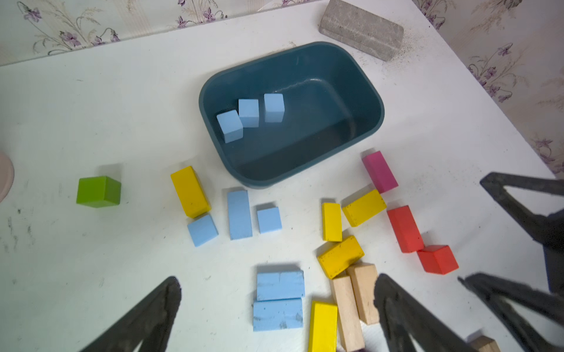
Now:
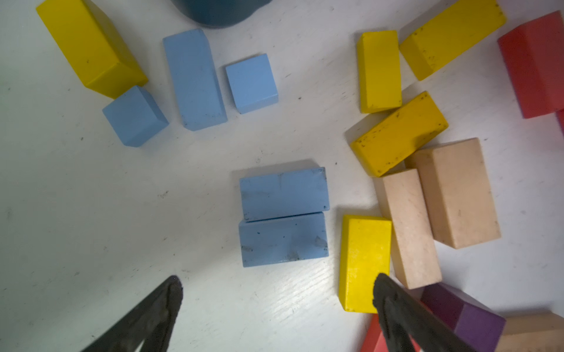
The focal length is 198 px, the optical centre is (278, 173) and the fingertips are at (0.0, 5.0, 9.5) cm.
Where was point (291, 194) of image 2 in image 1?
[285, 285]
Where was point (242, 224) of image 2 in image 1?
[255, 302]
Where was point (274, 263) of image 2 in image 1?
[271, 330]
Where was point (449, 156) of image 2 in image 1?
[362, 272]
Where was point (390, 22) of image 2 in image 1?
[337, 196]
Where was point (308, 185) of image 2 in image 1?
[294, 281]
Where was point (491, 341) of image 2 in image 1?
out of view
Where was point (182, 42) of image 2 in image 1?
[236, 195]
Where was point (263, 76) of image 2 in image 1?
[275, 216]
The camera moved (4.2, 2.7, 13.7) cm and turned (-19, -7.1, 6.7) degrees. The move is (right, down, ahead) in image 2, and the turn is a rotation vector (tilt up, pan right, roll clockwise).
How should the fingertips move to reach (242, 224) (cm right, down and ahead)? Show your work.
In image 1: (255, 302)
Lens distortion: small
Without the rotation = (255, 302) rotated by (19, 7.1, -6.7) degrees = (291, 223)
Disparity in x = 291 - 242 = 49 px
Pixels from centre = 291 - 278 = 13 px
Depth = (focal length × move right - pixels from centre × move ahead) / disparity = (198 × 4.2 - 13 × 13.7) / 49 = (831.6 - 178.1) / 49 = 653.5 / 49 = 13.3 cm
Right of the camera ≈ -2.4 cm
Down from the camera ≈ 3.2 cm
From the fingertips = (right, down, depth) - fingertips = (-2.4, 3.2, 13.3) - (0.0, 5.0, 9.5) = (-2.4, -1.8, 3.8) cm
Between the fingers? no
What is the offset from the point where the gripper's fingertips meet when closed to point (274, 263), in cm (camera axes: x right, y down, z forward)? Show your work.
In image 1: (271, 330)
Lens distortion: small
Without the rotation = (271, 330) rotated by (19, 7.1, -6.7) degrees = (307, 242)
Disparity in x = 307 - 274 = 33 px
Pixels from centre = 307 - 278 = 29 px
Depth = (focal length × move right - pixels from centre × move ahead) / disparity = (198 × 4.2 - 29 × 13.7) / 33 = (831.6 - 397.3) / 33 = 434.3 / 33 = 13.2 cm
Right of the camera ≈ -0.3 cm
Down from the camera ≈ 5.7 cm
From the fingertips = (right, down, depth) - fingertips = (-0.3, 5.7, 13.2) - (0.0, 5.0, 9.5) = (-0.3, 0.7, 3.7) cm
Between the fingers? no
